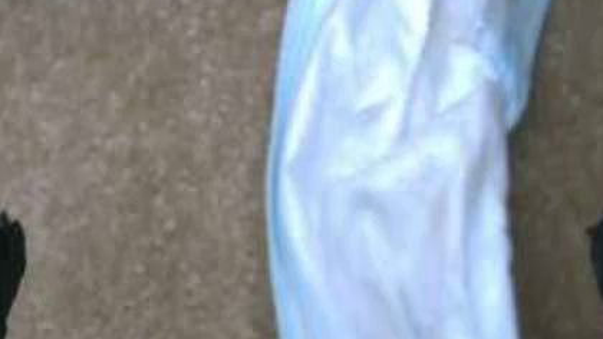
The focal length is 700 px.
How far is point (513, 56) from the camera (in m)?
0.20
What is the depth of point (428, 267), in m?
0.17
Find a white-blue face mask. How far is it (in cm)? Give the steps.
Pixel: (404, 207)
Endpoints: (265, 204), (508, 218)
Apparent size = sqrt((508 - 265)^2 + (218 - 204)^2) = 243 px
Real size ≈ 6.3 cm
Distance = focal length * real size / apparent size = 700 * 6.3 / 243 = 18.1 cm
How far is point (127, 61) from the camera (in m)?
0.22
